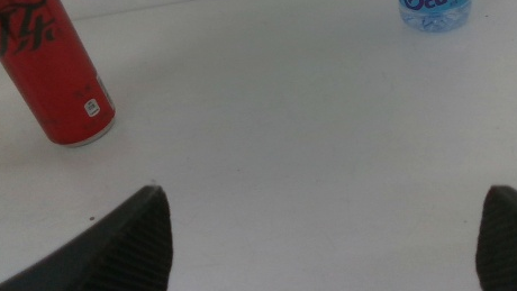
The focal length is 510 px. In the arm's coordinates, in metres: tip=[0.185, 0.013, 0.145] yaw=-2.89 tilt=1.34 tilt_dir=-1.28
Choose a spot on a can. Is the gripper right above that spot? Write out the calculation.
Can: pixel (38, 49)
Going straight down, the gripper lands: below the image
Offset right in the image ≈ -0.205 m
Offset up in the image ≈ 0.238 m
Image right, in the arm's axes = (cos(yaw), sin(yaw)) = (cos(-2.89), sin(-2.89)) = (-0.969, -0.249)
Image up, in the arm's axes = (-sin(yaw), cos(yaw)) = (0.249, -0.969)
Move = offset right × image right + offset up × image up = -0.205 × (-0.969, -0.249) + 0.238 × (0.249, -0.969) = (0.258, -0.180) m
New position = tip + move = (0.185, 0.013) + (0.258, -0.180) = (0.443, -0.167) m
Length of the move = √(0.258² + (-0.180)²) = 0.315 m
Lined up (within 0.02 m)? 0.315 ≥ 0.02, so no
